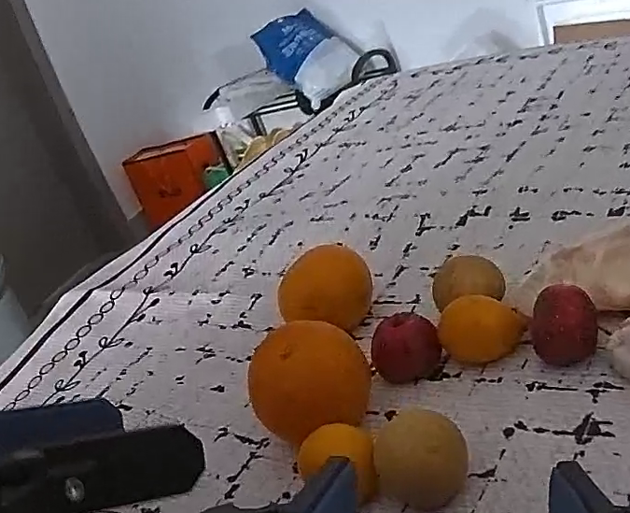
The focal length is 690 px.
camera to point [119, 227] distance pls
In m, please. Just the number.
2.860

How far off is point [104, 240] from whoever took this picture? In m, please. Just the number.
2.909

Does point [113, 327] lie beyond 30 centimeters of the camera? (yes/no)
Yes.

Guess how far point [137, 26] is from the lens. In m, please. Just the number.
2.470

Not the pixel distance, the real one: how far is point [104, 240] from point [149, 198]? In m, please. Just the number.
0.324

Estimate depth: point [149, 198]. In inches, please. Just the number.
108.7

